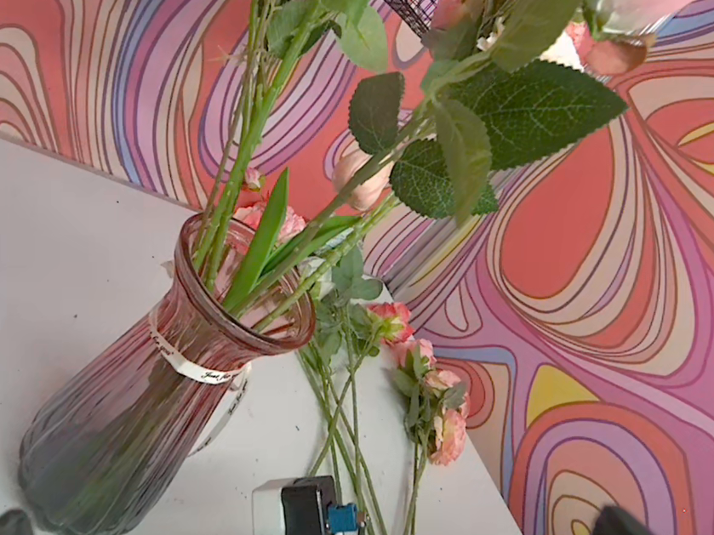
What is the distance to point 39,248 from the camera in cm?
52.9

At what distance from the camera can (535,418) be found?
0.919 metres

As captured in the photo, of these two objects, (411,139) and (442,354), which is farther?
(442,354)

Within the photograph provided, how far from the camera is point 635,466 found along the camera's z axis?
81.9 cm

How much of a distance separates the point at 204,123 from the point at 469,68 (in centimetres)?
59.0

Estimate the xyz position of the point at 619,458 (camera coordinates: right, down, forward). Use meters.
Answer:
(0.353, 0.239, 0.832)

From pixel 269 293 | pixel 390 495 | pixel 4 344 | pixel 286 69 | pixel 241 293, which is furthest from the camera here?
pixel 390 495

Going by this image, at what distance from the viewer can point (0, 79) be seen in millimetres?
585

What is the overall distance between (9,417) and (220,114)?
45.0 cm

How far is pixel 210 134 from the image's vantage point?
75.4 centimetres

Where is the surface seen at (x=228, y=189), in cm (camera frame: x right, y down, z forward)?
(-7.7, -4.4, 33.3)

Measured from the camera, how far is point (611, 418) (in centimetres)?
85.1

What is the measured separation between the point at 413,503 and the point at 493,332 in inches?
15.35

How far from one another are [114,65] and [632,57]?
60.5cm

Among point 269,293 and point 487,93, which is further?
point 269,293

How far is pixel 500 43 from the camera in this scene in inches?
7.47

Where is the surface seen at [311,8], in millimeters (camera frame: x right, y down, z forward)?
(-26, -136, 309)

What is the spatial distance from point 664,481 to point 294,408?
49.7cm

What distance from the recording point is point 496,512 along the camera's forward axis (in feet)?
2.697

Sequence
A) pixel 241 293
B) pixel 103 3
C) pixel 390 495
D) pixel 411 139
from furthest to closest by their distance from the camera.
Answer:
pixel 390 495 → pixel 103 3 → pixel 241 293 → pixel 411 139

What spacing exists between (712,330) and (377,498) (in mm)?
489

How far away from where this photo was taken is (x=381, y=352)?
2.918ft

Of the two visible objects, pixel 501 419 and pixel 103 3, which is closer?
pixel 103 3
